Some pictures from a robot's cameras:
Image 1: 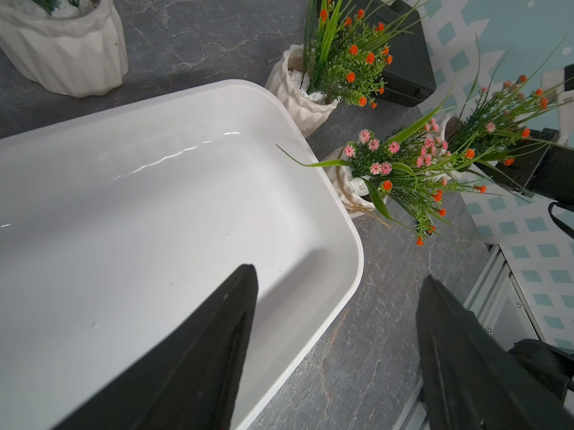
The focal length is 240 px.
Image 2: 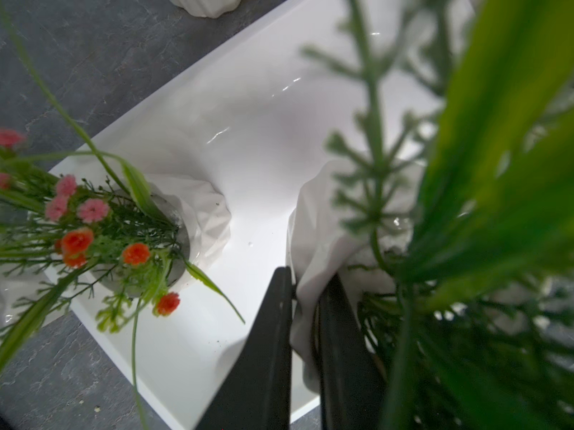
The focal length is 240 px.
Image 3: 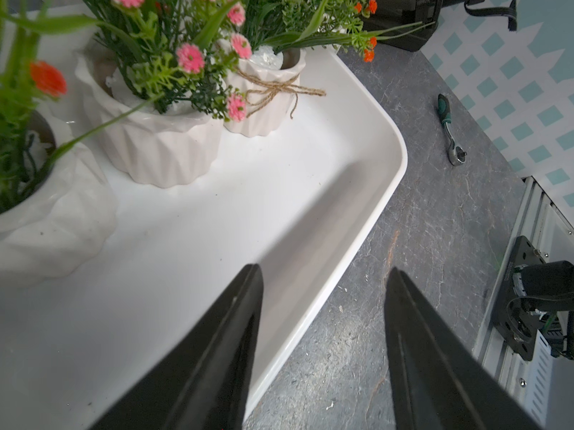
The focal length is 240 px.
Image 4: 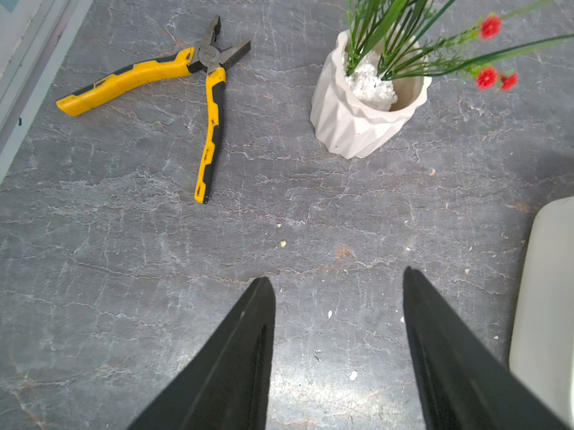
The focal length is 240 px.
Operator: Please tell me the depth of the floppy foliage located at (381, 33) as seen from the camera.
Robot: 0.169 m.
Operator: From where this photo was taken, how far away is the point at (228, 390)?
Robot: 0.062 m.
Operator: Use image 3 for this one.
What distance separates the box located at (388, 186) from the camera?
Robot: 0.227 m.
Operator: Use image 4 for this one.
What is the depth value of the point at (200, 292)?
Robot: 0.227 m.
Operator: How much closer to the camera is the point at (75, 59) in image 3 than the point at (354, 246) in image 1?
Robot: 0.096 m.
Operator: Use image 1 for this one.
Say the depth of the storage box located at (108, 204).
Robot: 0.240 m.
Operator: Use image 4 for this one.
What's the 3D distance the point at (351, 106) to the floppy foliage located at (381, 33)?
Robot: 0.050 m.
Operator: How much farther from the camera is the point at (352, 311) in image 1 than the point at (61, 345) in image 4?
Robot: 0.125 m.
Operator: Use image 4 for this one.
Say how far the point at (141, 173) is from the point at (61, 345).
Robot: 0.140 m.
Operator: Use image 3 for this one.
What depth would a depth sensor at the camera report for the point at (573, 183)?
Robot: 0.473 m.
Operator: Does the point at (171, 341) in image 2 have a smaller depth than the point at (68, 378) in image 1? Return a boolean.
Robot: False
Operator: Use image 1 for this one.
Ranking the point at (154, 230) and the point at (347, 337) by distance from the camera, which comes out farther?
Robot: The point at (347, 337).
